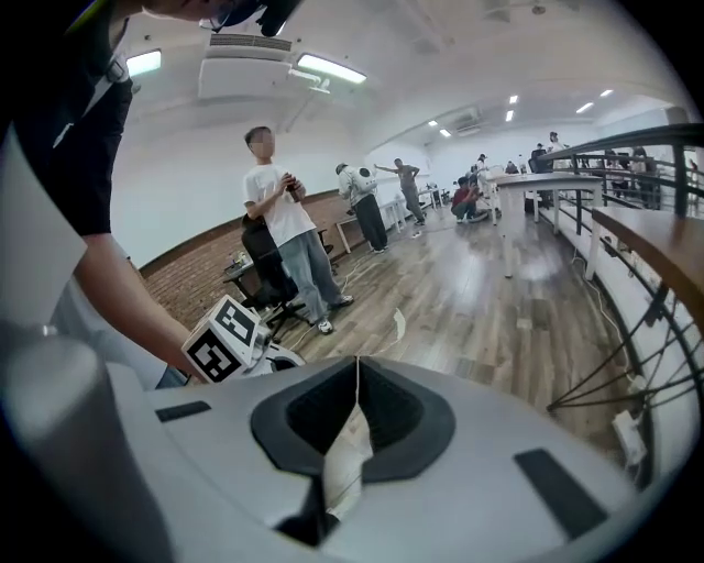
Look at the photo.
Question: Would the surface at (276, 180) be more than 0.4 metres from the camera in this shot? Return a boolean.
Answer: true

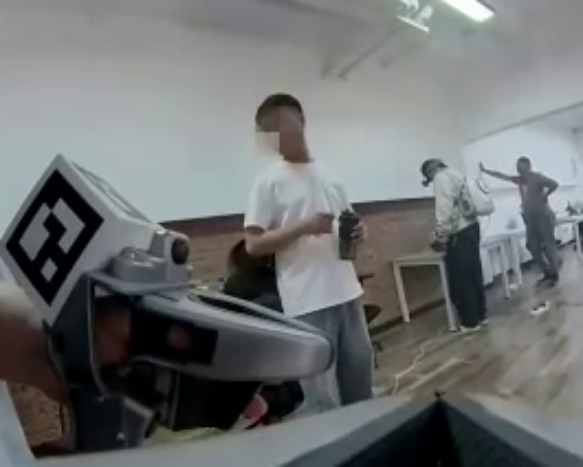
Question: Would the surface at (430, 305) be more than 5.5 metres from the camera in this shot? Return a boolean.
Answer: false

